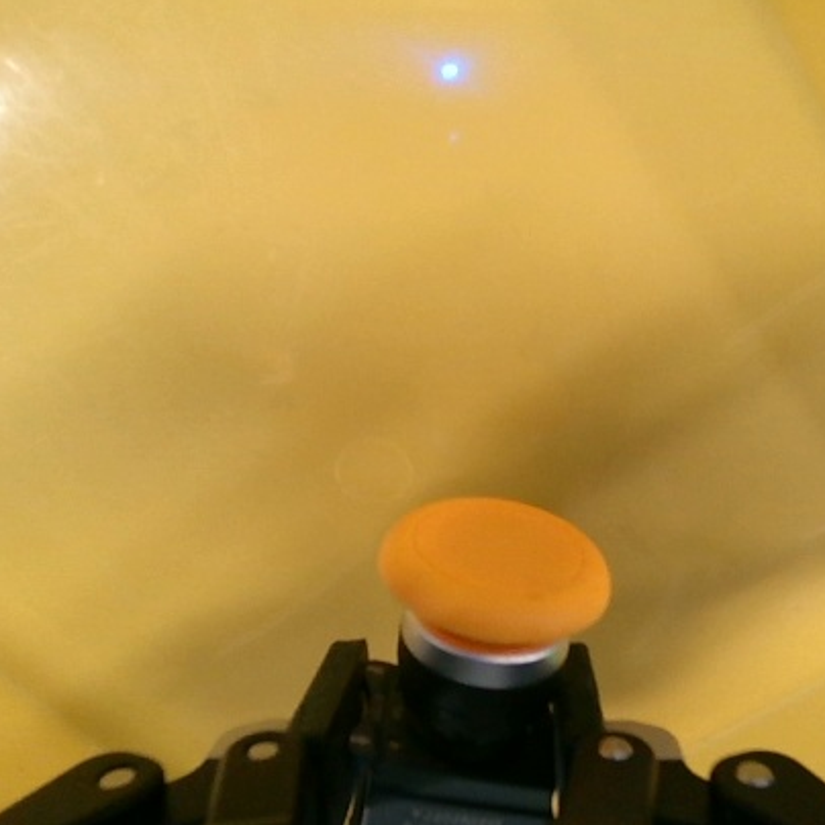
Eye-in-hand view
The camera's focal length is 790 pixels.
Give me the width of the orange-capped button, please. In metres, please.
0.037 metres.
